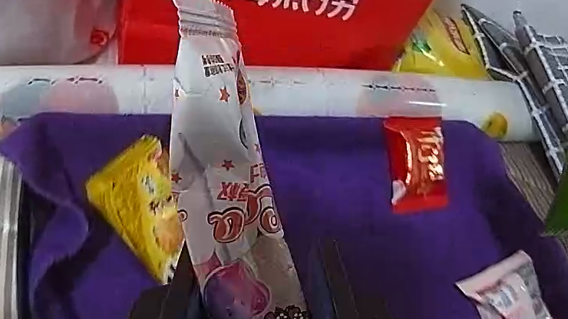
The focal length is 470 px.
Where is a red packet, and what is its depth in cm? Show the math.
Position in the image: (417, 163)
Edge pixels: (412, 118), (421, 211)
Size in pixels = sqrt((421 - 412)^2 + (211 - 118)^2) = 93 px
True size: about 6.7 cm
Distance from the camera = focal length * true size / size in pixels = 470 * 6.7 / 93 = 33.9 cm
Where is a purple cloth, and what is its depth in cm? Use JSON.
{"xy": [344, 225], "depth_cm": 29.5}
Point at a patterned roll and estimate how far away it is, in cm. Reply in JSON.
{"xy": [113, 102], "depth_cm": 26.2}
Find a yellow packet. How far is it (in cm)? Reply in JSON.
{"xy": [137, 205], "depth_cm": 21.8}
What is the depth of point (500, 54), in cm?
46.7
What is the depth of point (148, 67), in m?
0.280
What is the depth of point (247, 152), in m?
0.101
